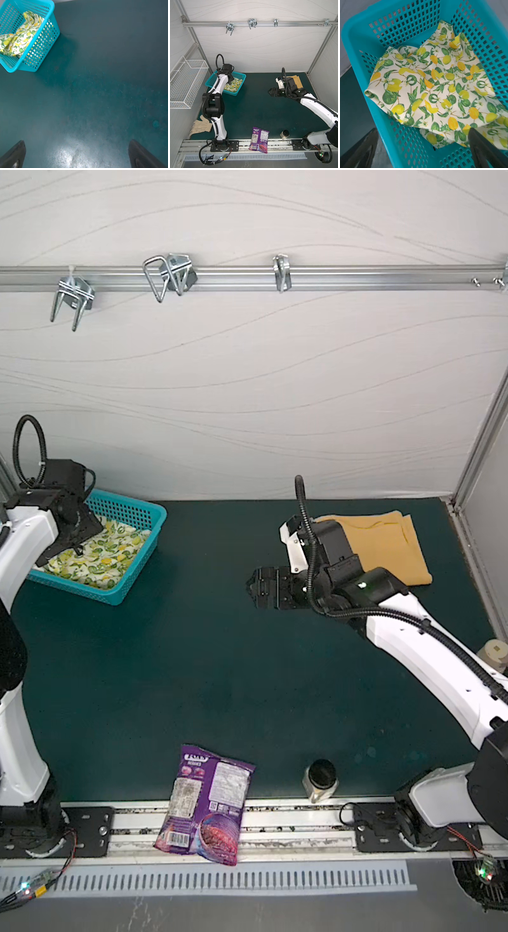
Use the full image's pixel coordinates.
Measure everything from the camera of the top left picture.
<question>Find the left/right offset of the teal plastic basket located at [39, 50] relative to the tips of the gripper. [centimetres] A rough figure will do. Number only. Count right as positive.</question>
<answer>-13</answer>
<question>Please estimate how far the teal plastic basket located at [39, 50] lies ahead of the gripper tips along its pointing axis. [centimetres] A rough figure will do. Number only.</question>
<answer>34</answer>
